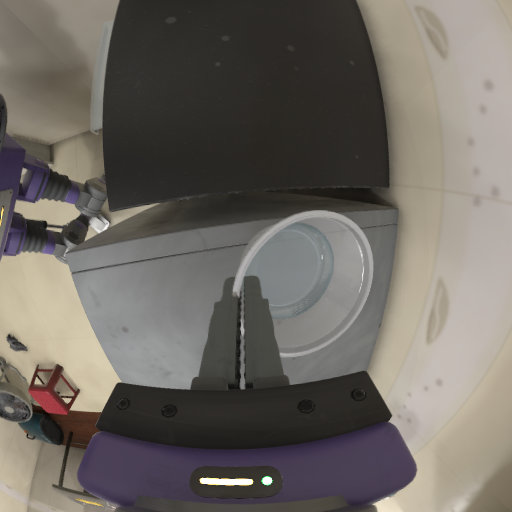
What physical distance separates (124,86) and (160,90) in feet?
0.146

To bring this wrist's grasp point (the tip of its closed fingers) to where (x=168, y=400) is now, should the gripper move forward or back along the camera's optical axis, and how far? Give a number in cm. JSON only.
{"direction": "back", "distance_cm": 11.7}

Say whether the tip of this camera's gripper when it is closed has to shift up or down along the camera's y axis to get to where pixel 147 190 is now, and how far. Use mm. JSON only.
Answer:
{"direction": "up", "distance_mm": 92}

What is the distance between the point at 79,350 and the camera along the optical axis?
3.491 feet

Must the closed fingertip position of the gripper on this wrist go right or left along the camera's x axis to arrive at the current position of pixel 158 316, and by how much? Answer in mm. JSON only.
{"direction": "left", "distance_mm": 102}

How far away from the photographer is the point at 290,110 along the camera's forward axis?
0.720ft

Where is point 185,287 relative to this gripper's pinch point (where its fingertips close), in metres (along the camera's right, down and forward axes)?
(-0.066, 0.011, 0.062)

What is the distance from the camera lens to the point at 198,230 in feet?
0.705

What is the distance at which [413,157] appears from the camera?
0.767 feet

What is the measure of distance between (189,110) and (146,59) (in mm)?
92

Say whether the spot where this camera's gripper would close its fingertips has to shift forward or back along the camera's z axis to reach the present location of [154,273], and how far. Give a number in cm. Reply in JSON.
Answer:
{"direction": "forward", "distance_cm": 4.8}

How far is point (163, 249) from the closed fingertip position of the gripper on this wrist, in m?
0.099

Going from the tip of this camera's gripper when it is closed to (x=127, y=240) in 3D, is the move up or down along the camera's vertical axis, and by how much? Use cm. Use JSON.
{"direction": "up", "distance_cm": 3.9}

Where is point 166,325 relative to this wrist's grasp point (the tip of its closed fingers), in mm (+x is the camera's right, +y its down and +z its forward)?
(-95, 59, 69)

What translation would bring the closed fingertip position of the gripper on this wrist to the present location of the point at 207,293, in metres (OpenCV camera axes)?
(-0.044, 0.019, 0.071)

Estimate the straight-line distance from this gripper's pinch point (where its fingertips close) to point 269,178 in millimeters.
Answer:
135

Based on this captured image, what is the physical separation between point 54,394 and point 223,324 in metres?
1.842

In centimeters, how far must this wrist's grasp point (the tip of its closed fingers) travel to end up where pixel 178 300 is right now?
10.3

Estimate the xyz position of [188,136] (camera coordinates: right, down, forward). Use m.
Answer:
(-0.071, -0.126, 0.200)

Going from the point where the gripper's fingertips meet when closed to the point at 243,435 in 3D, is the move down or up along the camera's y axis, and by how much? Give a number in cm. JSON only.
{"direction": "down", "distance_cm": 2.0}
